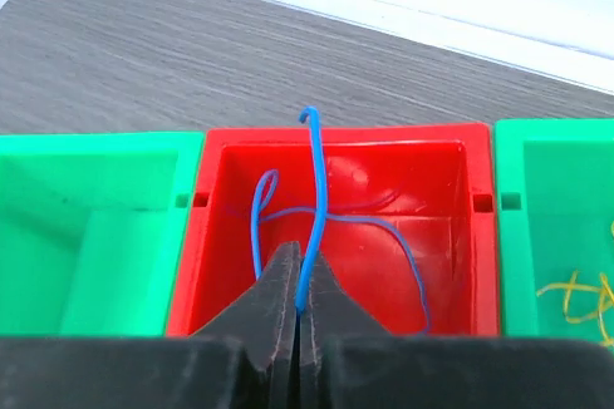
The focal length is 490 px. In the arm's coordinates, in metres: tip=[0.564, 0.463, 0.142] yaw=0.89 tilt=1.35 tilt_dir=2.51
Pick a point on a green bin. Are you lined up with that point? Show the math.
Green bin: pixel (64, 241)
Spot straight below the gripper: (349, 332)
Offset right in the image ~ -0.162 m
Offset up in the image ~ 0.055 m
Image right, in the arm's axes = (cos(yaw), sin(yaw)) = (cos(0.89), sin(0.89)) = (0.629, 0.777)
Image up, in the arm's axes = (-sin(yaw), cos(yaw)) = (-0.777, 0.629)
Move = offset right * image right + offset up * image up = -0.162 * (0.629, 0.777) + 0.055 * (-0.777, 0.629) = (-0.145, -0.091) m
New position = tip + move = (0.564, 0.463) + (-0.145, -0.091) = (0.419, 0.372) m
Length of the move = sqrt((-0.145)**2 + (-0.091)**2) = 0.171 m
Lined up (within 0.02 m)? 0.171 >= 0.02, so no
